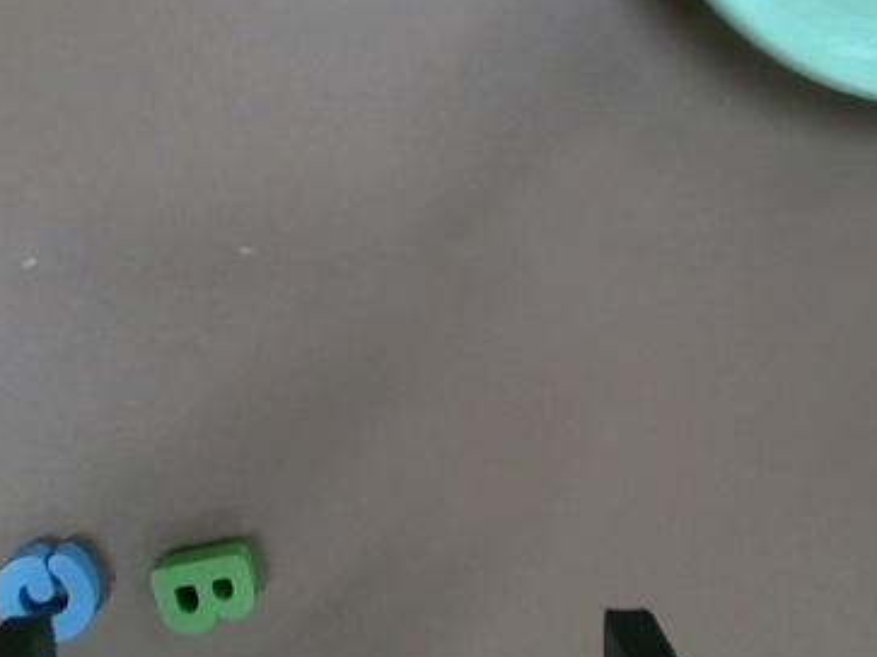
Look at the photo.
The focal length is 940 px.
Let's figure out how wide the small green lower-case letter at (206,585) is. Reply in plain English.
Approximately 0.032 m.

